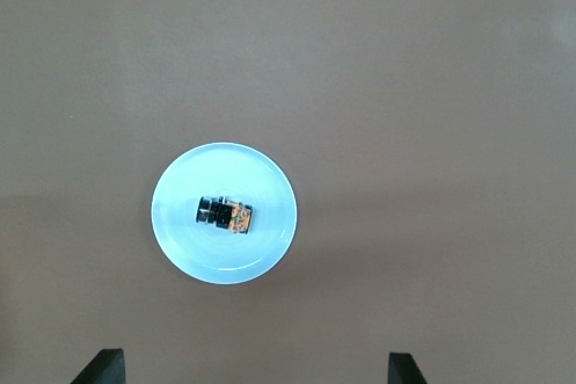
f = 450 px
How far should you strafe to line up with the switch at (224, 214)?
2.7 inches left
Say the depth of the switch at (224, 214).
About 22.2 inches
